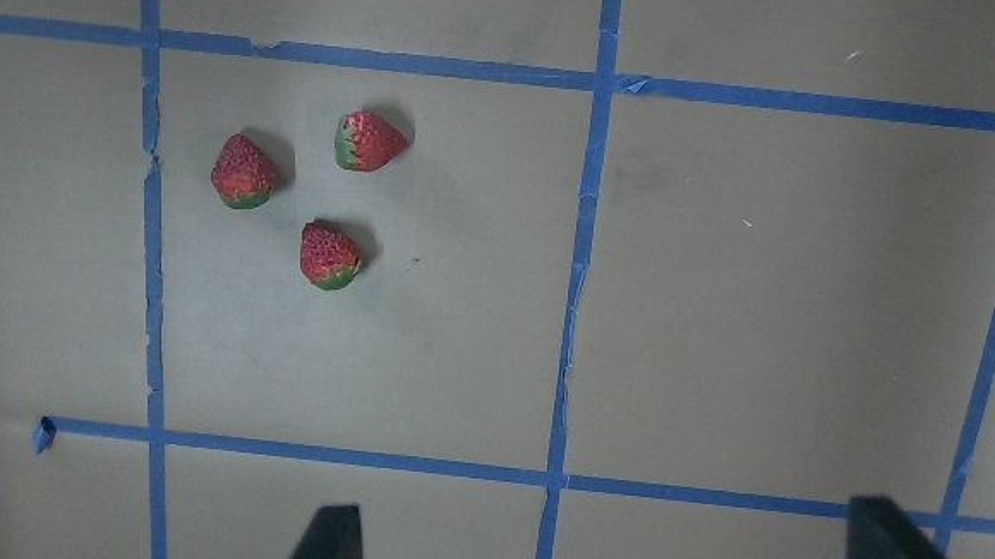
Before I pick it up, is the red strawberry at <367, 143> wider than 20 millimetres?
Yes.

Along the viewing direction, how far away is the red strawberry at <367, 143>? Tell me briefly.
The red strawberry at <367, 143> lies at roughly 40.4 centimetres from the camera.

